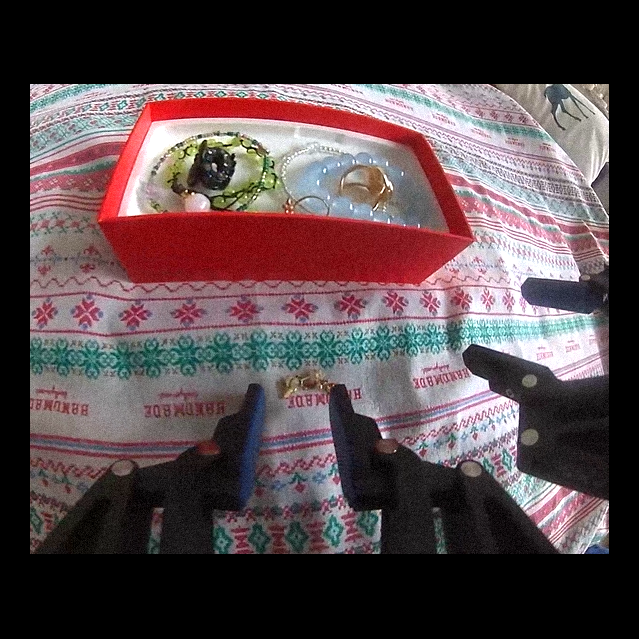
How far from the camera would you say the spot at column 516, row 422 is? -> 0.165 m
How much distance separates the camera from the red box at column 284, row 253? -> 0.128 m
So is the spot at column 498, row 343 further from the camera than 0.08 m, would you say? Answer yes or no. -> yes
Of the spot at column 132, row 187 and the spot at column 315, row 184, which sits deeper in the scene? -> the spot at column 315, row 184
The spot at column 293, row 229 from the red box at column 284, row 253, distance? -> 0.017 m
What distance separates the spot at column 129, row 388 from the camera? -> 0.110 m
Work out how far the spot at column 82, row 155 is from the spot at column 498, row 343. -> 0.334 m
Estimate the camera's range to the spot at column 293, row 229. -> 0.112 m
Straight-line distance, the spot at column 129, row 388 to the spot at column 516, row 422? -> 0.245 m
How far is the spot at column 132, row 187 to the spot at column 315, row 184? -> 0.091 m
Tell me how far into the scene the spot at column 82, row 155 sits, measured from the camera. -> 0.128 m
